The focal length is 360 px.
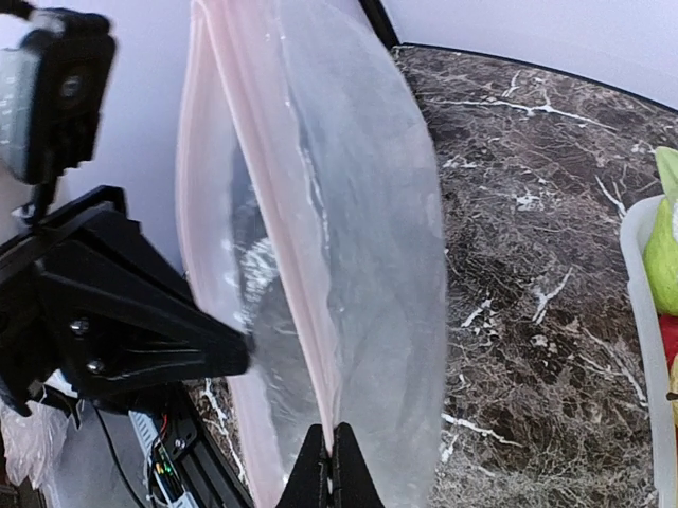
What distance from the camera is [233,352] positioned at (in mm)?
115

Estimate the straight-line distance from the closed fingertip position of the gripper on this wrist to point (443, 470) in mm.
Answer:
256

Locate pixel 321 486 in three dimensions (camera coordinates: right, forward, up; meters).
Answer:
(-0.002, 0.067, -0.049)

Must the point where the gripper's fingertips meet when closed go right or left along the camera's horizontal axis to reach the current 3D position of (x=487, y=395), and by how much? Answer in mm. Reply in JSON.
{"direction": "right", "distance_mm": 145}

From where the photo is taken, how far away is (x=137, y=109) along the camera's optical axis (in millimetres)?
462

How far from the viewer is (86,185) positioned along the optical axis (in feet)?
1.520

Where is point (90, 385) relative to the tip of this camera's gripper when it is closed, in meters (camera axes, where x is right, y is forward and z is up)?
(-0.098, 0.026, -0.002)

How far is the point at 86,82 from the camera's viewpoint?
0.088 m

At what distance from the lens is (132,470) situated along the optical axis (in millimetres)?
432

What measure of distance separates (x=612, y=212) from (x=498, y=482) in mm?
295

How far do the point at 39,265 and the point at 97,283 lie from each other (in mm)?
23

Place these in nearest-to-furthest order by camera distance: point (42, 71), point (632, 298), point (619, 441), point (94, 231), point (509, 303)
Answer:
point (42, 71) → point (94, 231) → point (632, 298) → point (619, 441) → point (509, 303)

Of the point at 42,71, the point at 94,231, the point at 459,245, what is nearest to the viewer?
the point at 42,71

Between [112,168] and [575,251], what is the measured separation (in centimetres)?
62.1

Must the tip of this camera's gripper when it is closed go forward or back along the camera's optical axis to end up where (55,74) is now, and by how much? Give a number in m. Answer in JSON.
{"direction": "back", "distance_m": 0.020}

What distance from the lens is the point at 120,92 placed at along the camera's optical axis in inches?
17.03

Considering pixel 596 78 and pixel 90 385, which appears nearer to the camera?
pixel 90 385

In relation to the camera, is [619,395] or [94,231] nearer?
[94,231]

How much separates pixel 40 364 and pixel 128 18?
50.2 centimetres

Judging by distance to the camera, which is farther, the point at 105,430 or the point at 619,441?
the point at 105,430

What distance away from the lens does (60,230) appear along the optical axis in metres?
0.114

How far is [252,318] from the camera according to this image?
0.116m

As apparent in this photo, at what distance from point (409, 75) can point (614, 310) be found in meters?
0.491

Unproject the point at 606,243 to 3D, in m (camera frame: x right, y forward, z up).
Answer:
(0.284, 0.297, 0.011)

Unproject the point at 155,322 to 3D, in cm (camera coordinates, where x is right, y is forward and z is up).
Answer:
(-5.7, 10.9, -2.2)

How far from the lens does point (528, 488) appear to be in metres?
0.234

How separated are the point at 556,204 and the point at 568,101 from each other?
0.181 m
